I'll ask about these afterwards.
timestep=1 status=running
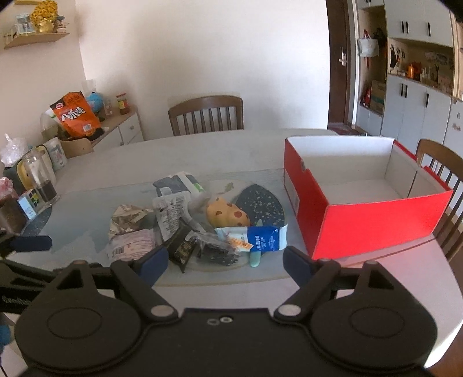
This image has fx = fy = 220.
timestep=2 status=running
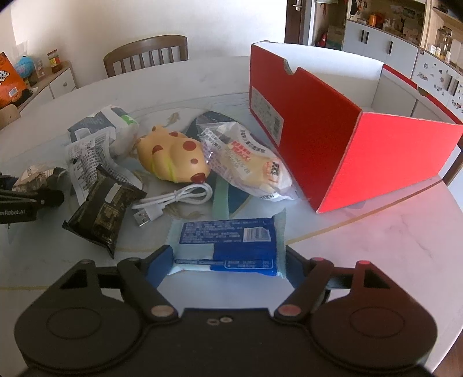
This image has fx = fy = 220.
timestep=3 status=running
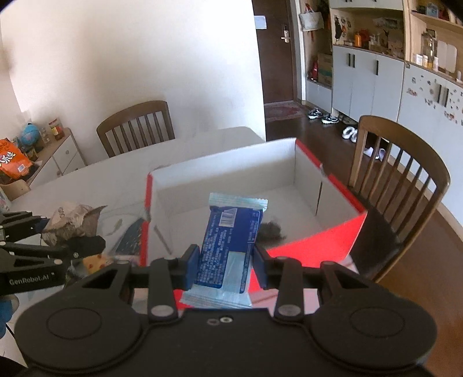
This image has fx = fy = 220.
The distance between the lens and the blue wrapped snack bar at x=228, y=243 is 15 cm.
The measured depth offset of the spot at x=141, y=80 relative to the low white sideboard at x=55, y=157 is 16 cm.
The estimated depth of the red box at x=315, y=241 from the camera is 22 cm.
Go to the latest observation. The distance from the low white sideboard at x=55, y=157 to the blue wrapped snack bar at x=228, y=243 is 124 cm.
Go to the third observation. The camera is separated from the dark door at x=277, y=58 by 250 cm.
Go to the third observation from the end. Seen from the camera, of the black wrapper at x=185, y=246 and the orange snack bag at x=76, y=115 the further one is the orange snack bag.
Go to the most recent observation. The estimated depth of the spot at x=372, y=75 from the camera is 140 cm.
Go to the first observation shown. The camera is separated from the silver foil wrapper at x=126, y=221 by 34 cm.
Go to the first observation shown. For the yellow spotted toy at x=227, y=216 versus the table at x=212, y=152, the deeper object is the table.
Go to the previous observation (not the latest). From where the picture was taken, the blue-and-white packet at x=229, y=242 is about 14 cm away.
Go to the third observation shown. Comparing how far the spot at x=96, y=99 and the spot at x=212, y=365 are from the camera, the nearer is the spot at x=212, y=365.
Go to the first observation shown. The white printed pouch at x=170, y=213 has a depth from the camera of 35 cm.
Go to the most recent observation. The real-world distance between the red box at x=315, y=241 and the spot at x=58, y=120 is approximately 153 cm.
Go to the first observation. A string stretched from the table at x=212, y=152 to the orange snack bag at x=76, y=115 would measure 66 cm.
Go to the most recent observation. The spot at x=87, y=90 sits 98 cm from the camera.
